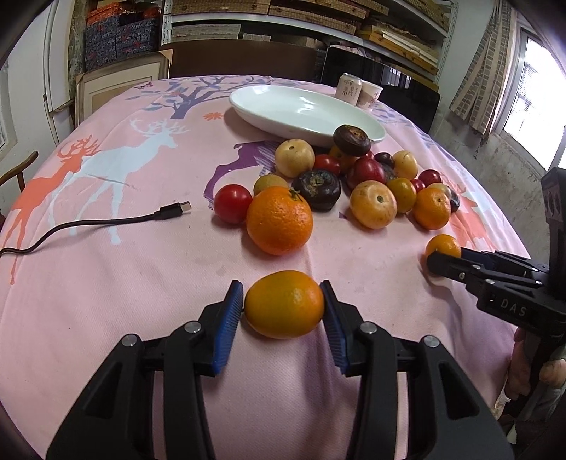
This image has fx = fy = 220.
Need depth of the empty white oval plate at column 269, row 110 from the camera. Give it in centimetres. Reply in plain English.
Measured from the camera, the empty white oval plate at column 269, row 110 is 33.0 centimetres away.

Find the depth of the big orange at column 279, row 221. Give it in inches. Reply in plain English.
From where the picture was taken, the big orange at column 279, row 221 is about 5.0 inches away.

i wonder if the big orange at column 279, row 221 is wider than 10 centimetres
No.

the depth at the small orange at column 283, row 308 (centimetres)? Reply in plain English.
The distance between the lens and the small orange at column 283, row 308 is 9.5 centimetres.

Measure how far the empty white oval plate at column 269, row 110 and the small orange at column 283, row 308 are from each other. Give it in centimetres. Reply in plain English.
The vector from the empty white oval plate at column 269, row 110 to the small orange at column 283, row 308 has a length of 34.0 centimetres.

